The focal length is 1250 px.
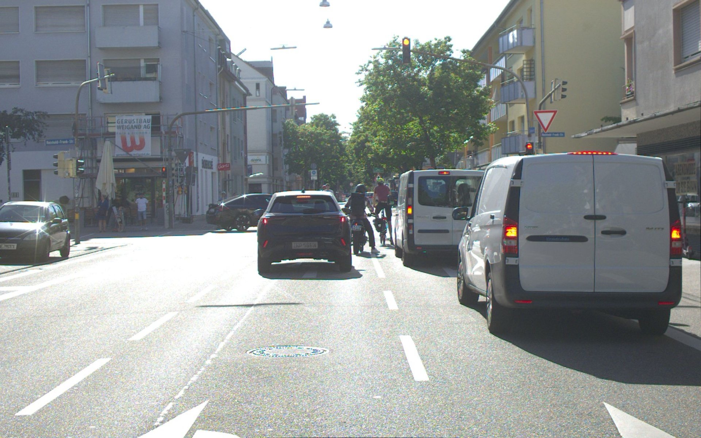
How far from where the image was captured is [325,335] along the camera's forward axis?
13131 mm

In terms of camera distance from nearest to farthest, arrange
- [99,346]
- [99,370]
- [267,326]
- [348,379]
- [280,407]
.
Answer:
[280,407] < [348,379] < [99,370] < [99,346] < [267,326]

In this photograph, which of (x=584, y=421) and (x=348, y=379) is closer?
(x=584, y=421)

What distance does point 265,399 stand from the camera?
8928 mm

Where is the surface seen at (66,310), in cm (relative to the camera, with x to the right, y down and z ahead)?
(-376, 127, 1673)

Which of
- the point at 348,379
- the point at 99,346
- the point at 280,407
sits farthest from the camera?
the point at 99,346

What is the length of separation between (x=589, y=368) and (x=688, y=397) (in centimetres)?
148

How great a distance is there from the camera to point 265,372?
1020cm

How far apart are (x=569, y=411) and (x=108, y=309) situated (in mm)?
9250

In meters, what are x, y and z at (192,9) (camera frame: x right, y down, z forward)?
(-8.16, -10.66, 65.46)

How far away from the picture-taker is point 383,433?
25.3ft

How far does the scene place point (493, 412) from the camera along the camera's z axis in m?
8.53

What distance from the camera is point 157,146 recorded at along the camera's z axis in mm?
63028

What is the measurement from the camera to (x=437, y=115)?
232 feet

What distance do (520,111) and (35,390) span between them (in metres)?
68.9

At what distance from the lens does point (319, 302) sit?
661 inches

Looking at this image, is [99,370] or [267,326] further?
[267,326]

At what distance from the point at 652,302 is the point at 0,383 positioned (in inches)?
238

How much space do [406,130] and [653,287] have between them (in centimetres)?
6562

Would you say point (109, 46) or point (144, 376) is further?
point (109, 46)

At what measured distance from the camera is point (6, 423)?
8.25 m

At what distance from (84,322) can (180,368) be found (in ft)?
15.0

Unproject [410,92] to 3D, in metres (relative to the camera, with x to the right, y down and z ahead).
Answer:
(3.63, -7.07, 72.94)
